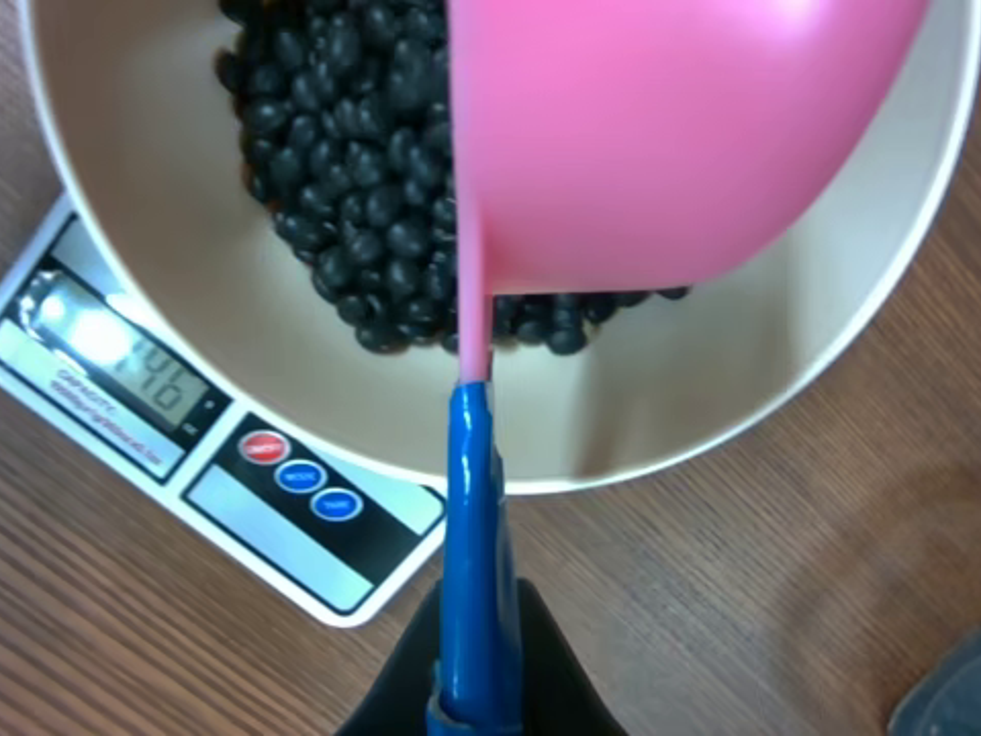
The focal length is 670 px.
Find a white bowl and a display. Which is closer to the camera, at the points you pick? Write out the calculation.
White bowl: at (693, 364), depth: about 15.4 cm
Display: at (72, 315), depth: about 19.4 cm
Comparison: 15.4 < 19.4
Closer to the camera: white bowl
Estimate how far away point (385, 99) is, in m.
0.153
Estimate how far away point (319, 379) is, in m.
0.144
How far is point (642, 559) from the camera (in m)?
0.244
